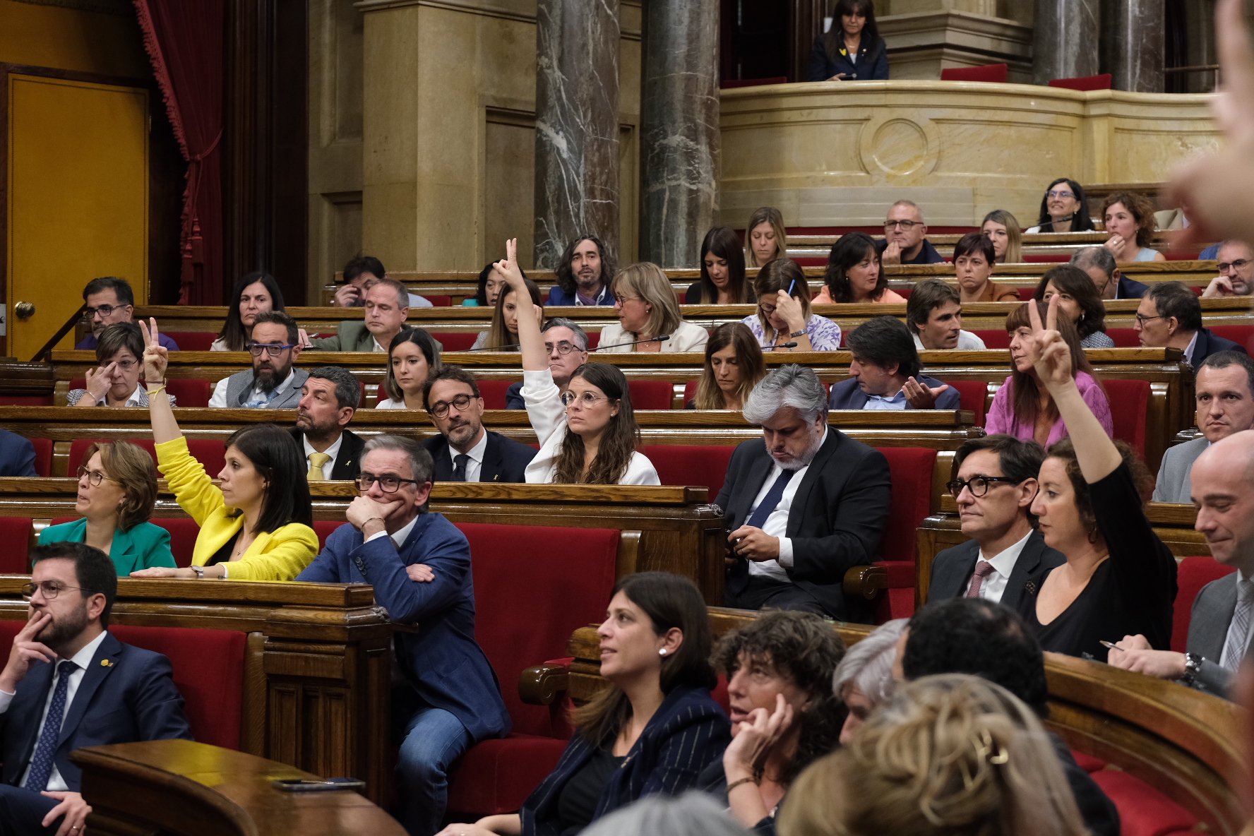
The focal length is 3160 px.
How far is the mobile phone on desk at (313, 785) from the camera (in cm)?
434.0
